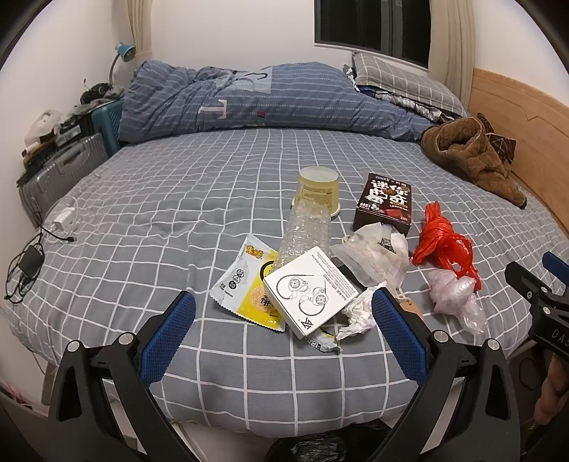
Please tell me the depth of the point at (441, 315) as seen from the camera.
21 centimeters
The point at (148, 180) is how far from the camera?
50 centimeters
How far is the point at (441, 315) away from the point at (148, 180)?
68 centimeters
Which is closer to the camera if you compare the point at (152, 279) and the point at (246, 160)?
the point at (152, 279)
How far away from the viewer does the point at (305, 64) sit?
80 centimeters
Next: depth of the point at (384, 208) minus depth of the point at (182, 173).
-21 centimeters
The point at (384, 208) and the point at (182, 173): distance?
49 centimeters
